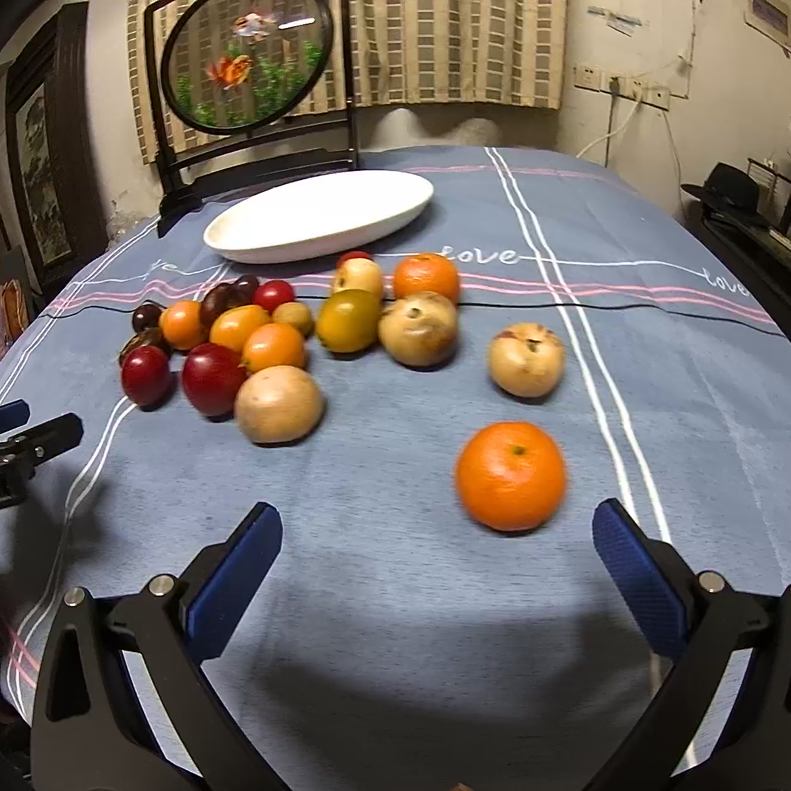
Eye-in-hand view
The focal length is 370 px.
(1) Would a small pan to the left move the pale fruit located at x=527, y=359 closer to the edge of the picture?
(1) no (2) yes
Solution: (2) yes
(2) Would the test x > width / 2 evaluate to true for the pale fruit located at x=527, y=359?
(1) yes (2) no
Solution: (1) yes
